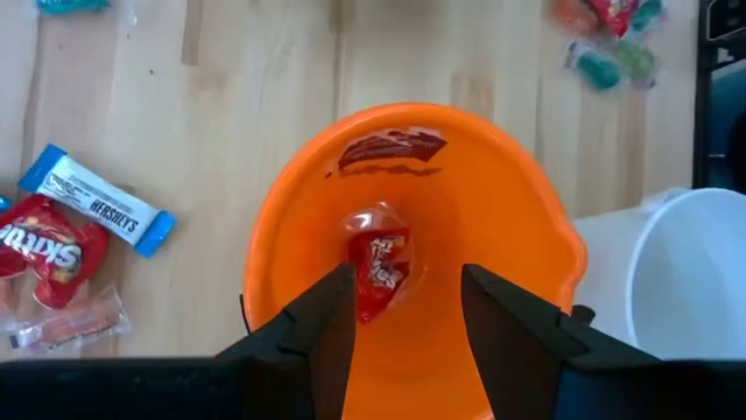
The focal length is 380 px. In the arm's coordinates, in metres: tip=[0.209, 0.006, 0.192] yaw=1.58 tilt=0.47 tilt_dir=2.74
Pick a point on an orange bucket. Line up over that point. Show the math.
Orange bucket: at (472, 197)
Where the gripper would land: (340, 256)
Offset right in the picture: about 0.079 m
Offset up in the picture: about 0.040 m
Picture right, in the arm's axes = (cos(yaw), sin(yaw)) = (cos(1.58), sin(1.58)) = (-0.009, 1.000)
Picture up, in the arm's axes = (-sin(yaw), cos(yaw)) = (-1.000, -0.009)
Move = offset right * picture right + offset up * picture up = 0.079 * (-0.009, 1.000) + 0.040 * (-1.000, -0.009) = (-0.041, 0.079) m
New position = tip + move = (0.209, 0.006) + (-0.041, 0.079) = (0.168, 0.085) m
Distance to move = sqrt((-0.041)^2 + 0.079^2) = 0.089 m
Lined up before moving (within 0.02 m)? 0.089 >= 0.02, so no
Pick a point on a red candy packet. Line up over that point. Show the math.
Red candy packet: at (61, 250)
Where the gripper would land: (340, 256)
Offset right in the picture: about -0.183 m
Offset up in the picture: about 0.006 m
Picture right, in the arm's axes = (cos(yaw), sin(yaw)) = (cos(1.58), sin(1.58)) = (-0.009, 1.000)
Picture up, in the arm's axes = (-sin(yaw), cos(yaw)) = (-1.000, -0.009)
Move = offset right * picture right + offset up * picture up = -0.183 * (-0.009, 1.000) + 0.006 * (-1.000, -0.009) = (-0.004, -0.183) m
New position = tip + move = (0.209, 0.006) + (-0.004, -0.183) = (0.205, -0.177) m
Distance to move = sqrt((-0.004)^2 + (-0.183)^2) = 0.183 m
Lined up before moving (within 0.02 m)? 0.183 >= 0.02, so no
